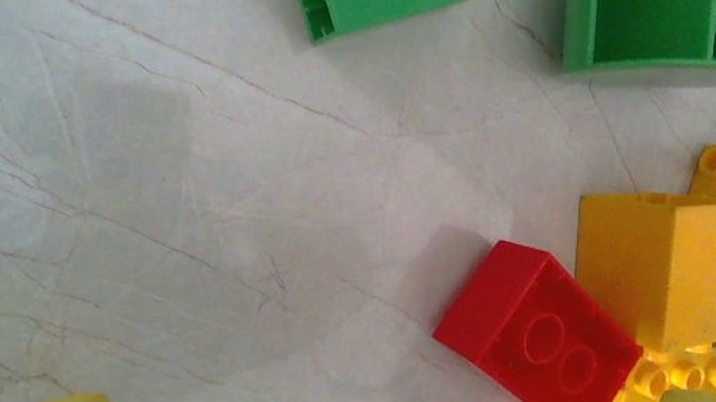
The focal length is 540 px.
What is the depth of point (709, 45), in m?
0.112
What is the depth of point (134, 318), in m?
0.110
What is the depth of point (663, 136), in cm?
17.0
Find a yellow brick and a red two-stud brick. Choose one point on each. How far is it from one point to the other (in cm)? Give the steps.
Yellow brick: at (662, 256), depth: about 13.5 cm
Red two-stud brick: at (521, 319), depth: about 12.7 cm
Offset in the image plane: about 4.0 cm
Depth offset = 13.5 - 12.7 = 0.8 cm
Distance = sqrt(offset in the image plane^2 + depth offset^2) = sqrt(4.0^2 + 0.8^2) = 4.1 cm
